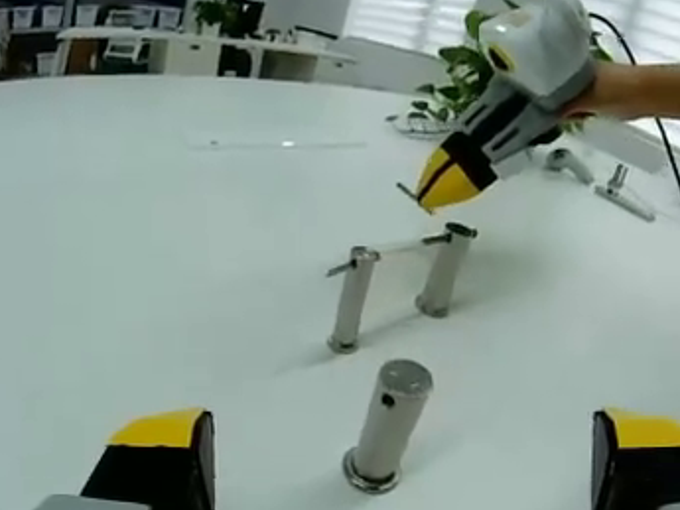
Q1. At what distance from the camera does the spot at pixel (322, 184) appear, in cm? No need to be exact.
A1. 47 centimeters.

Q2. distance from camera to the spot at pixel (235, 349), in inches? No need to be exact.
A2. 9 inches.

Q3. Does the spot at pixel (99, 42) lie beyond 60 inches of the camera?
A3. Yes.

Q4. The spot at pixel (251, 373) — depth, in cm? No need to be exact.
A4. 21 centimeters.

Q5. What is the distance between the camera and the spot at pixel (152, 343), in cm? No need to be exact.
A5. 21 centimeters.

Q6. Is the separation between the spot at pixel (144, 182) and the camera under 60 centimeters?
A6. Yes.

